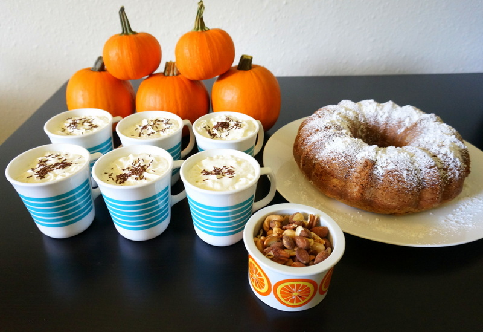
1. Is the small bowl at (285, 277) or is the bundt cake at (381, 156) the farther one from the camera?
The bundt cake.
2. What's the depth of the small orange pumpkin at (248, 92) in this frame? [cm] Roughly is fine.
67 cm.
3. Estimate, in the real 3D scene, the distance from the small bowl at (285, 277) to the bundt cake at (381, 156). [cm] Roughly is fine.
21 cm.
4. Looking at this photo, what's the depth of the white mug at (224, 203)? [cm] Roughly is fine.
48 cm.
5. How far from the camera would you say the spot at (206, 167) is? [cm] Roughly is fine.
51 cm.
